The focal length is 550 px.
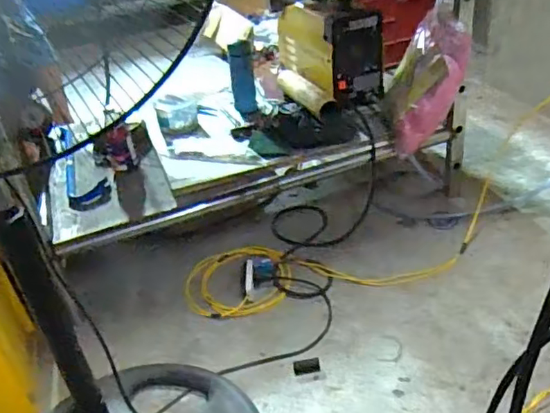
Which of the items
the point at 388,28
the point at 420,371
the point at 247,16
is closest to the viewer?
the point at 420,371

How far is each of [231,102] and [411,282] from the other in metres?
0.71

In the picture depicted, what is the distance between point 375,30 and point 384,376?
872mm

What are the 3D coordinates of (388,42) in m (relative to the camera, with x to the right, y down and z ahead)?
(0.472, -0.682, 2.303)

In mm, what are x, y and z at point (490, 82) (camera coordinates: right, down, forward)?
(798, -458, 2047)

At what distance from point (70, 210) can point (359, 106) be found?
80.6 cm

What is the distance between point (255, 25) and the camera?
110.35 inches

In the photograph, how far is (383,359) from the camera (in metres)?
1.11

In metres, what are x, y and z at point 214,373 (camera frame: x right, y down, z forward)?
(-0.123, 0.339, 1.125)

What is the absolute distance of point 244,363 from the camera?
3.752ft

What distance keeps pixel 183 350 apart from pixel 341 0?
3.061 ft

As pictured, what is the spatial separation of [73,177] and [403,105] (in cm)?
85.5

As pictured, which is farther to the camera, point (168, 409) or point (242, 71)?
point (242, 71)

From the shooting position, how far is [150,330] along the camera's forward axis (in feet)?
4.30

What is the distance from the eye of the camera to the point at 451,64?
1257 mm

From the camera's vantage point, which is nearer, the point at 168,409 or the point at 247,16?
the point at 168,409

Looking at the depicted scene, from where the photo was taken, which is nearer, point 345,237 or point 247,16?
point 345,237

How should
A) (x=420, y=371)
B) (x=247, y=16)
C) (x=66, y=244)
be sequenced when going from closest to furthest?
(x=420, y=371) < (x=66, y=244) < (x=247, y=16)

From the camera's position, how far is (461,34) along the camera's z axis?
4.034 ft

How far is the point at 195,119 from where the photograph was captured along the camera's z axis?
1539 millimetres

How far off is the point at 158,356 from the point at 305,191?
2.233 ft

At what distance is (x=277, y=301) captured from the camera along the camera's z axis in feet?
4.26

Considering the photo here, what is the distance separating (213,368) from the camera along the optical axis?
1.13m
